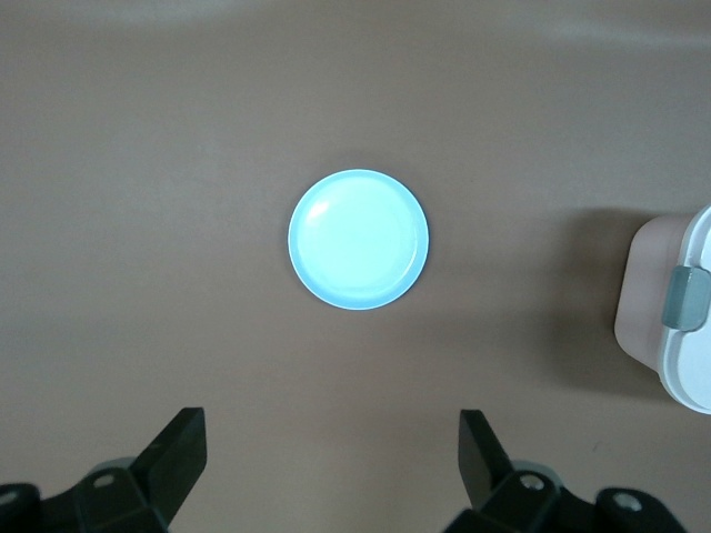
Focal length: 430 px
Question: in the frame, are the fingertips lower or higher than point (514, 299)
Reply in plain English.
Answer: In the frame, the fingertips appear lower than point (514, 299).

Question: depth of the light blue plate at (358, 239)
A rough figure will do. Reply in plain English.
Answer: From the viewpoint of this photo, the light blue plate is 59 cm away.

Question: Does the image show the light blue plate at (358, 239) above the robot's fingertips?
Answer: Yes.

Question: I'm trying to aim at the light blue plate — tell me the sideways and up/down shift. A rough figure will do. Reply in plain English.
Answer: Depth aside, aligning with the light blue plate needs a move of 1 cm right and 7 cm up.

